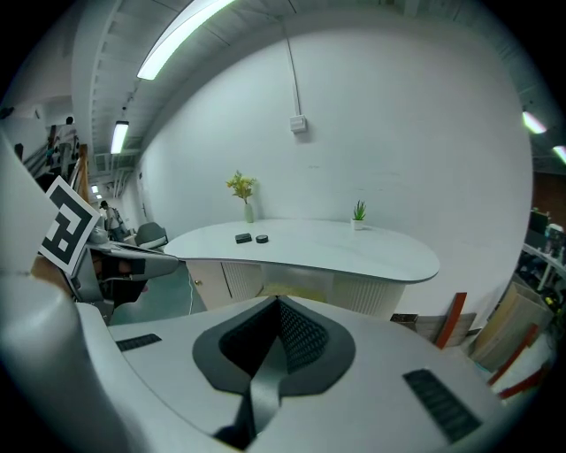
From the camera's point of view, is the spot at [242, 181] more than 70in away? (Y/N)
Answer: N.
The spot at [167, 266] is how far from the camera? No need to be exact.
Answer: I'd say 5in.
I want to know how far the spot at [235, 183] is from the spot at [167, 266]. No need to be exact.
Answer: Looks like 29in.
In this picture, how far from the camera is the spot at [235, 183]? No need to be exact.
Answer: It's about 31in away.
